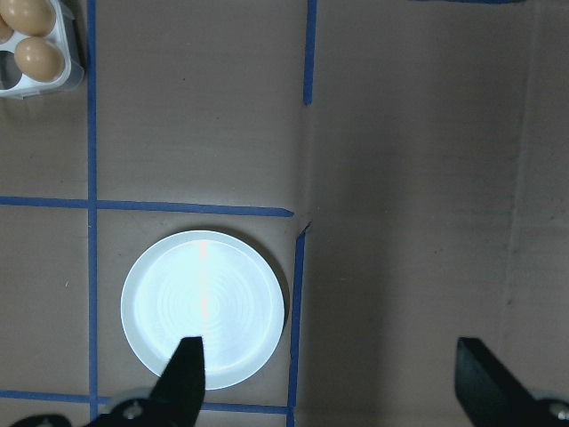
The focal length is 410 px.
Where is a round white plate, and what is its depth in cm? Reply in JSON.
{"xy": [204, 309], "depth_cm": 47.4}
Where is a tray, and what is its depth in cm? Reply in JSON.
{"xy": [35, 85], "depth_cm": 42.4}
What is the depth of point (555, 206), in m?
0.455
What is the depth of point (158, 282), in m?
0.471
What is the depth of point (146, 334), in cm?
47.7
